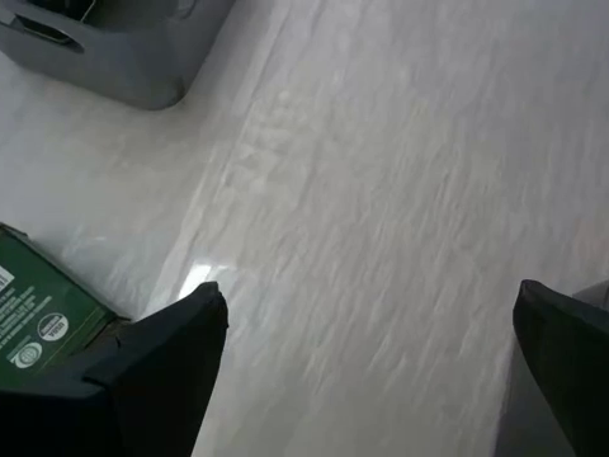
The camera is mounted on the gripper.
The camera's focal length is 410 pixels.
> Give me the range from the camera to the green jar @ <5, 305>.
approximately 22.1 centimeters
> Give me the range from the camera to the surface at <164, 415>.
approximately 7.5 centimeters
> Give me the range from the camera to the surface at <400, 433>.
approximately 25.2 centimeters
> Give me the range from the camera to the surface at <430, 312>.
approximately 27.7 centimeters
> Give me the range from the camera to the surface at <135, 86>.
approximately 26.7 centimeters
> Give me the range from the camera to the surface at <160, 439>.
approximately 7.4 centimeters
